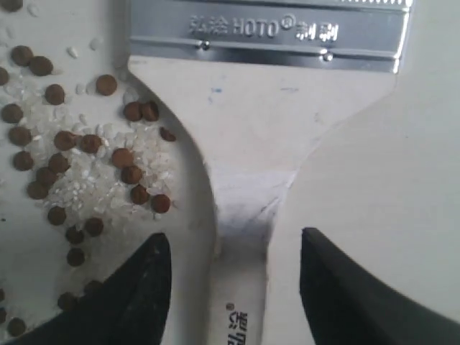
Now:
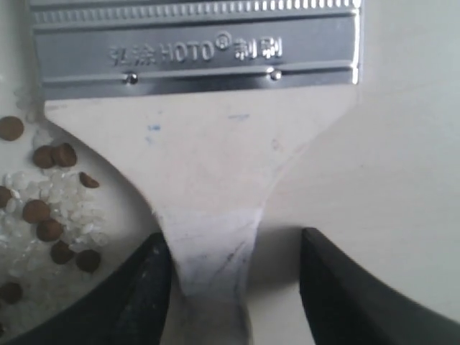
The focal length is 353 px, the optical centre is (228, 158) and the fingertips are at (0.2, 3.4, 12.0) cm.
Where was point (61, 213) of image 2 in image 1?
[143, 161]
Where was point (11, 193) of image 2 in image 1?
[101, 141]
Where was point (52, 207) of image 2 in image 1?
[135, 155]
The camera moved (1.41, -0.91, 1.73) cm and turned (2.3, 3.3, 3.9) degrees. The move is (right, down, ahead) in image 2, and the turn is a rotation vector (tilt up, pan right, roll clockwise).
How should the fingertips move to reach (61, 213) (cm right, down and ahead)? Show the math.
In image 1: (143, 161)
Lens distortion: small
Corrected for the turn = (143, 161) rotated by (-2.3, -3.3, -3.9) degrees = (122, 182)
Parallax in x = 122 - 61 = 61 px
Pixels from centre = 122 - 228 = -106 px
Depth = (focal length * move right - pixels from centre * move ahead) / parallax = (353 * 1.41 - (-106) * 1.73) / 61 = (497.73 - (-183.38)) / 61 = 681.11 / 61 = 11.2 cm
Right of the camera = (x - centre x) * depth / focal length = (61 - 228) * 11.2 / 353 = -5.3 cm
Down from the camera = (y - centre y) * depth / focal length = (213 - 158) * 11.2 / 353 = 1.7 cm
From the fingertips = (right, down, depth) - fingertips = (-5.3, 1.7, 11.2) - (0.2, 3.4, 12.0) = (-5.5, -1.7, -0.8) cm
Is that point where the fingertips would close? no
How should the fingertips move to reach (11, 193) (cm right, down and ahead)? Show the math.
In image 1: (101, 141)
Lens distortion: small
Corrected for the turn = (101, 141) rotated by (-2.3, -3.3, -3.9) degrees = (77, 165)
Parallax in x = 77 - 11 = 66 px
Pixels from centre = 77 - 228 = -151 px
Depth = (focal length * move right - pixels from centre * move ahead) / parallax = (353 * 1.41 - (-151) * 1.73) / 66 = (497.73 - (-261.23)) / 66 = 758.96 / 66 = 11.5 cm
Right of the camera = (x - centre x) * depth / focal length = (11 - 228) * 11.5 / 353 = -7.1 cm
Down from the camera = (y - centre y) * depth / focal length = (193 - 158) * 11.5 / 353 = 1.1 cm
From the fingertips = (right, down, depth) - fingertips = (-7.1, 1.1, 11.5) - (0.2, 3.4, 12.0) = (-7.3, -2.3, -0.5) cm
Is that point where the fingertips would close? no
